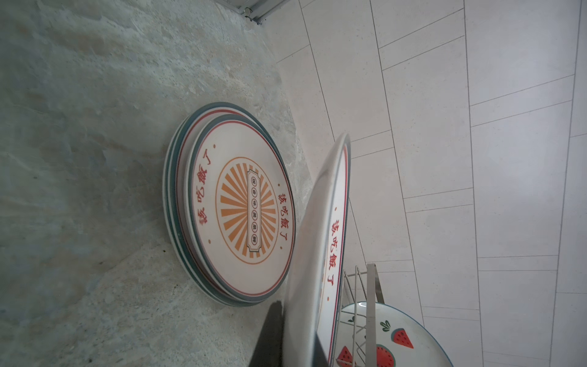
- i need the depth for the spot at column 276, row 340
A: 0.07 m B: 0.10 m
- A: 0.07 m
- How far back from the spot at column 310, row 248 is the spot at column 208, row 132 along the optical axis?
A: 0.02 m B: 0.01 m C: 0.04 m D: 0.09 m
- D: 0.09 m
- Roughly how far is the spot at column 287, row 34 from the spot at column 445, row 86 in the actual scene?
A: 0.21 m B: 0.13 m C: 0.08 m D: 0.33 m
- D: 0.33 m
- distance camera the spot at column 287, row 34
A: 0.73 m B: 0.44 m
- B: 0.44 m
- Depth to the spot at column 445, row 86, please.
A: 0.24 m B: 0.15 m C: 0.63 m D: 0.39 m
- D: 0.39 m
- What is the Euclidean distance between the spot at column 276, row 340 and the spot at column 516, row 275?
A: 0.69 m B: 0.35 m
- A: 0.69 m
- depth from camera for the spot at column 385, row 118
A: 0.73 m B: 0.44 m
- B: 0.44 m
